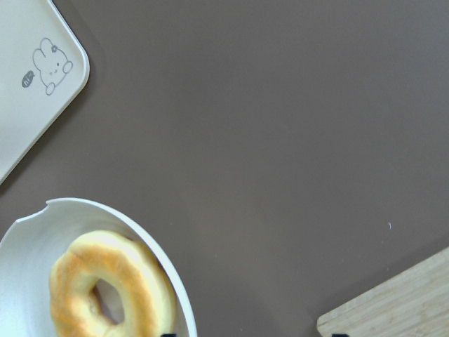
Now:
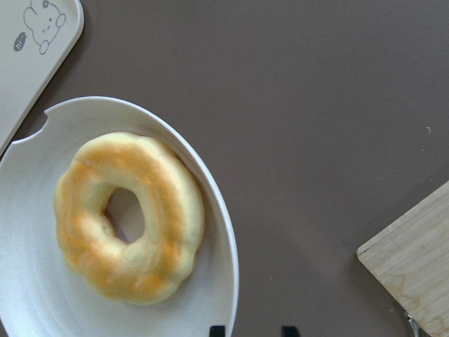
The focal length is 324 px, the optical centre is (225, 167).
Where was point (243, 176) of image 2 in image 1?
[224, 238]
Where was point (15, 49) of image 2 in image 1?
[23, 85]
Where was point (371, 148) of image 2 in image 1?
[338, 233]
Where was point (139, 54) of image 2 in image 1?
[139, 112]
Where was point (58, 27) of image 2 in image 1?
[65, 73]
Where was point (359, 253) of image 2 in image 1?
[318, 325]
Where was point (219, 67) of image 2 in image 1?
[210, 137]
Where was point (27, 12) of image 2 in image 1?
[36, 53]
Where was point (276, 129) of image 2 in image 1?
[257, 202]
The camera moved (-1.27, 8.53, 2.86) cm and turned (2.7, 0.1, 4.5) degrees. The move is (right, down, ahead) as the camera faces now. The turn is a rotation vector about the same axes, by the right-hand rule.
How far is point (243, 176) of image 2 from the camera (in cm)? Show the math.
In image 1: (224, 238)
Lens distortion: small
Without the rotation = (224, 238) rotated by (-2.7, -0.1, -4.5) degrees = (230, 254)
Disparity in y = 254 - 176 = 78 px
Pixels from centre = 254 - 167 = 87 px
Depth = (focal length * move down - pixels from centre * move ahead) / disparity = (324 * 8.53 - 87 * 2.86) / 78 = (2763.72 - 248.82) / 78 = 2514.9 / 78 = 32.2 cm
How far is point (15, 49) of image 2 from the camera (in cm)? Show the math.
In image 1: (23, 85)
Lens distortion: small
Without the rotation = (23, 85) rotated by (-2.7, -0.1, -4.5) degrees = (19, 117)
Disparity in y = 117 - 49 = 68 px
Pixels from centre = 117 - 167 = -50 px
Depth = (focal length * move down - pixels from centre * move ahead) / disparity = (324 * 8.53 - (-50) * 2.86) / 68 = (2763.72 - (-143)) / 68 = 2906.72 / 68 = 42.7 cm
